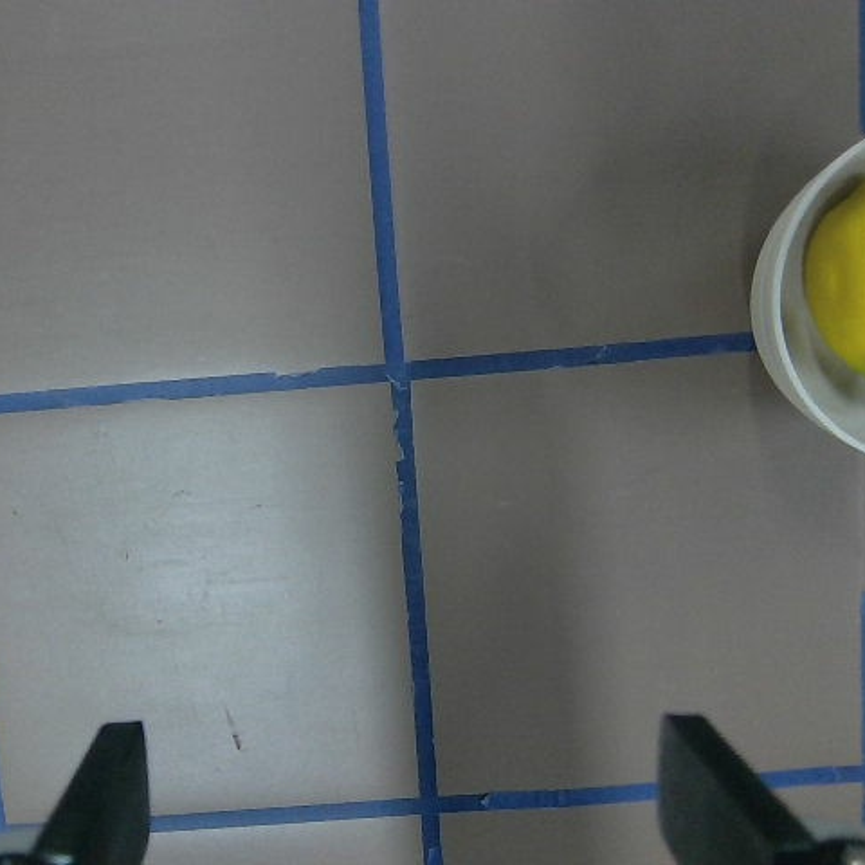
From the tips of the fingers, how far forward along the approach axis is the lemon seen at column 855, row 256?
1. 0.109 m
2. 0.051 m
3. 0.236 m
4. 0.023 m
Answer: 3
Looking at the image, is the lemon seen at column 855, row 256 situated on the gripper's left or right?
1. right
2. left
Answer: 1
